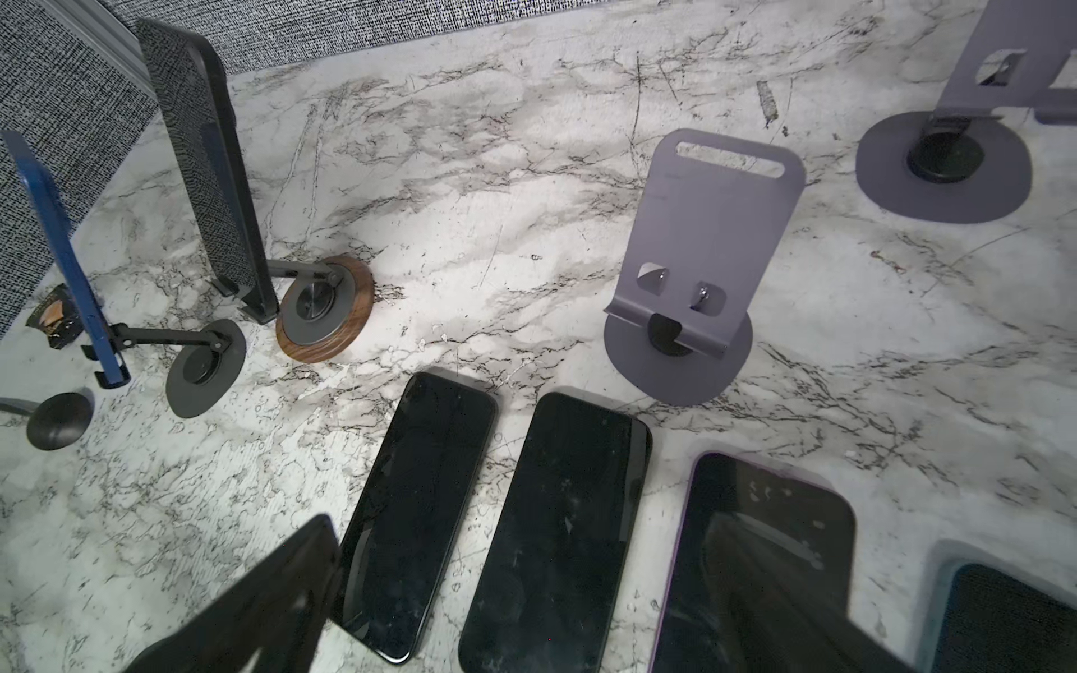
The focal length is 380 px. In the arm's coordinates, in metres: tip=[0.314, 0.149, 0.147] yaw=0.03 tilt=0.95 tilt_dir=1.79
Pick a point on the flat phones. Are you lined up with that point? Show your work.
Flat phones: pixel (560, 525)
Where the gripper would land, going straight down: (588, 537)
Gap right in the picture ≈ -0.016 m
Gap up in the picture ≈ 0.005 m
Picture right, in the arm's axes = (cos(yaw), sin(yaw)) = (cos(0.03), sin(0.03)) = (1.000, 0.030)
Picture up, in the arm's axes = (-sin(yaw), cos(yaw)) = (-0.030, 1.000)
Move = gap right × picture right + gap up × picture up = -0.016 × (1.000, 0.030) + 0.005 × (-0.030, 1.000) = (-0.016, 0.005) m
New position = tip + move = (0.314, 0.149) + (-0.016, 0.005) = (0.298, 0.154) m
Length of the move = √((-0.016)² + 0.005²) = 0.017 m
Lined up (within 0.02 m)? 0.017 < 0.02, so yes
